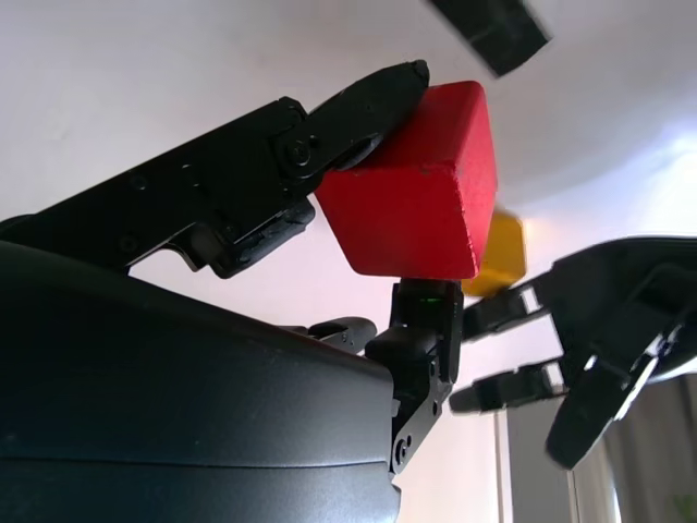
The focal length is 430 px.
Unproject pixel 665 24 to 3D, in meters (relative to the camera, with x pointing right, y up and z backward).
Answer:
(0.128, 0.099, -0.177)

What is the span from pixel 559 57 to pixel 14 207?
0.42m

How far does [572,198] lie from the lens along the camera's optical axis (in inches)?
11.23

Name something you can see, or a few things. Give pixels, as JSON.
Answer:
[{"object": "red block", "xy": [420, 197]}]

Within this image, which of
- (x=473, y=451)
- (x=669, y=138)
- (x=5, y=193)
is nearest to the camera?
(x=669, y=138)

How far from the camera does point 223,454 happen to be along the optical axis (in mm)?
62

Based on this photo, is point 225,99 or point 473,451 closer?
point 225,99

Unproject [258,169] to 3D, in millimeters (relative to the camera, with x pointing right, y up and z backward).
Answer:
(-20, 19, -87)

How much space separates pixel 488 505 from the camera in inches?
48.77

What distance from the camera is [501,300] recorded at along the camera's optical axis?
265mm

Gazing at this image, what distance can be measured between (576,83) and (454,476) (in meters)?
1.22

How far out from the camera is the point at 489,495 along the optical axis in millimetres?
1252

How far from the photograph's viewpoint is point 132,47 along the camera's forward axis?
8.38 inches

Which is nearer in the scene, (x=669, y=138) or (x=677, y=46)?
(x=677, y=46)

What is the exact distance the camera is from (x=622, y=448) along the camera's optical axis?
133.1 centimetres

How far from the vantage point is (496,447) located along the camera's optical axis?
1.32m

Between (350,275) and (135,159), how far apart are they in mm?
212

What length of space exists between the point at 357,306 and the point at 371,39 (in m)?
0.34
